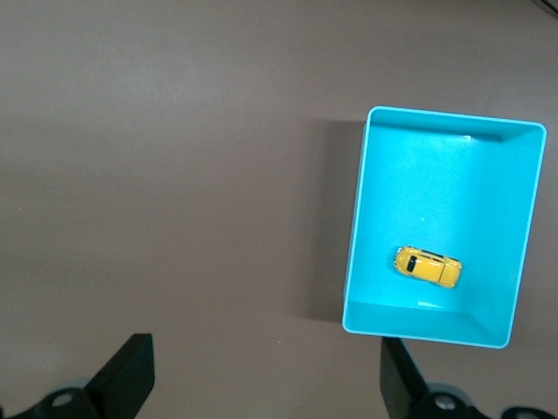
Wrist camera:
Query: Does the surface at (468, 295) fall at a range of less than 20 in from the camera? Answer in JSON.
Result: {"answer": false}
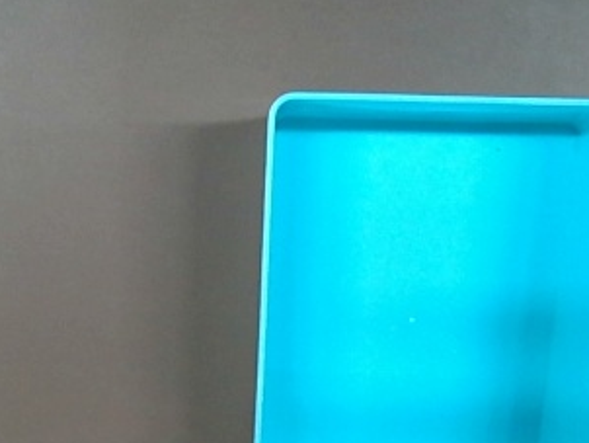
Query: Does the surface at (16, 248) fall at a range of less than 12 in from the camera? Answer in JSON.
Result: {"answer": false}
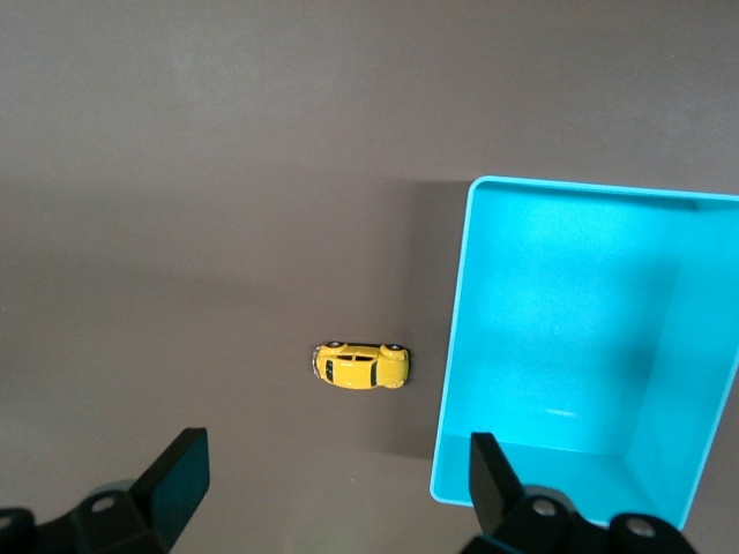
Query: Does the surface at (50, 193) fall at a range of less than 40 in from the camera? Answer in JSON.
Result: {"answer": true}
